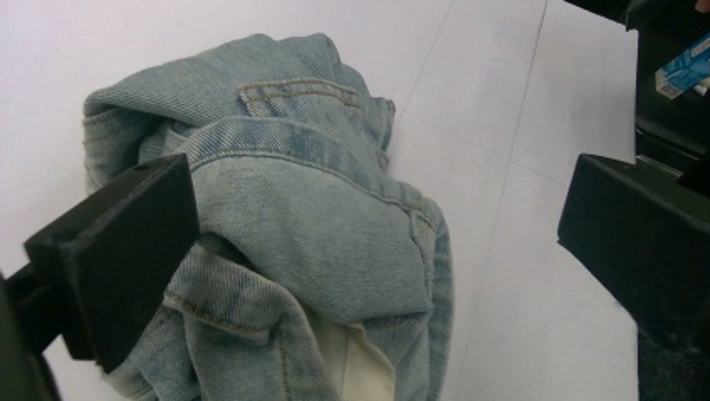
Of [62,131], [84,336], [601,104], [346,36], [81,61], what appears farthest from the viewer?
[601,104]

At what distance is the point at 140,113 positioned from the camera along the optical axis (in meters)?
0.148

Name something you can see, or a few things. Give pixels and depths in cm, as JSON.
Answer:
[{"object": "denim", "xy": [321, 225], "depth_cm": 11.0}]

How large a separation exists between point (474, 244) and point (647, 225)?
0.590ft

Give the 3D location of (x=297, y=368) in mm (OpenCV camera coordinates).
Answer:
(-18, 54, 116)

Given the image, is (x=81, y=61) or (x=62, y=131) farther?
(x=81, y=61)

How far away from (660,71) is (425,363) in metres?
0.912

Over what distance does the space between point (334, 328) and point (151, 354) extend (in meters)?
0.061

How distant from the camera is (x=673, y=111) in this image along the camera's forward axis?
731 mm

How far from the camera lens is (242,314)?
0.344 feet

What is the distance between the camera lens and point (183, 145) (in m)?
0.120

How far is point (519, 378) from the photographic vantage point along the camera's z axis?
0.210 meters

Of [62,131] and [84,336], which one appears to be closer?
[84,336]

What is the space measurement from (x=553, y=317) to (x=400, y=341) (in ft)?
0.453

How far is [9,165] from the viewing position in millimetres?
213

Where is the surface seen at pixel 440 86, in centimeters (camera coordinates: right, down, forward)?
(7.2, -9.6, 30.7)

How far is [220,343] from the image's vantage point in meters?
0.114

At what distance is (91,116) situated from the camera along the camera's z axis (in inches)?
5.56
